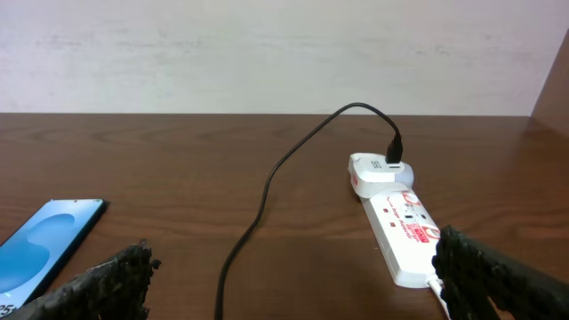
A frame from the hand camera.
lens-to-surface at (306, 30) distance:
533 millimetres
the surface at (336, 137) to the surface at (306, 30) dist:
206 millimetres
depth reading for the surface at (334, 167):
449 millimetres
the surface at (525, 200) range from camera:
390 millimetres
